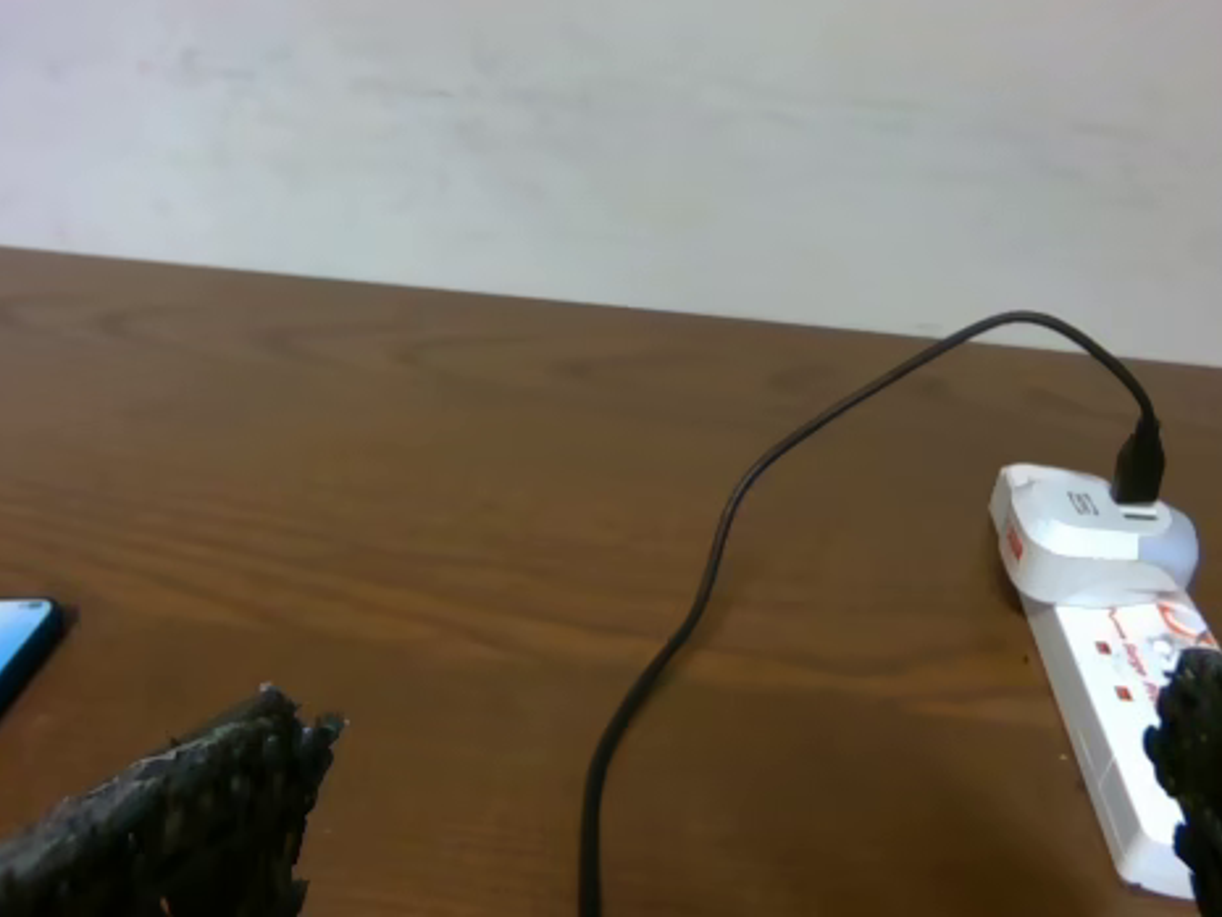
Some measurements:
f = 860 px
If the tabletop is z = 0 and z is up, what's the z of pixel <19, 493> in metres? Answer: 0.000m
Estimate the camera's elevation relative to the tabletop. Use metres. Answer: 0.245m
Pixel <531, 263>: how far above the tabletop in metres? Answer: 0.026m
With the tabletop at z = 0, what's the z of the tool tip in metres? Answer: 0.166m
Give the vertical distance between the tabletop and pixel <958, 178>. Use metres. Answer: 0.112m
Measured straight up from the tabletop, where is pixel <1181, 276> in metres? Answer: 0.060m
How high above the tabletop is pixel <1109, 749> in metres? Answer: 0.023m
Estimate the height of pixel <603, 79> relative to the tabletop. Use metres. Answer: 0.154m
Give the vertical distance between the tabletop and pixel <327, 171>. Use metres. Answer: 0.080m
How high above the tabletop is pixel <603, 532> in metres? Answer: 0.000m
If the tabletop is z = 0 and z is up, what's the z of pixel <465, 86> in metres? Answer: 0.144m
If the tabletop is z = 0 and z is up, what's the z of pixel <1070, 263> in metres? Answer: 0.062m
